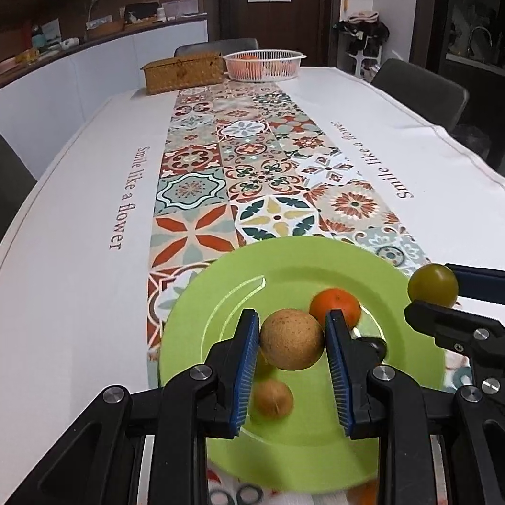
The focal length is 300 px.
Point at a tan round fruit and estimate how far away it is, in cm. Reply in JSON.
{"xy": [290, 335], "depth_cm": 11.2}
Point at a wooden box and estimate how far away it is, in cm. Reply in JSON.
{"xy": [192, 70], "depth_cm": 75.4}
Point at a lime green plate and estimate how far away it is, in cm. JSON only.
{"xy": [301, 452], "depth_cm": 15.5}
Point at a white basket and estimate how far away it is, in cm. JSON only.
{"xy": [272, 65], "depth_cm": 75.7}
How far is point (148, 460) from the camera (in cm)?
12.9
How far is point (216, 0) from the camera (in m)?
1.508
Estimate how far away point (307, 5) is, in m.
1.740
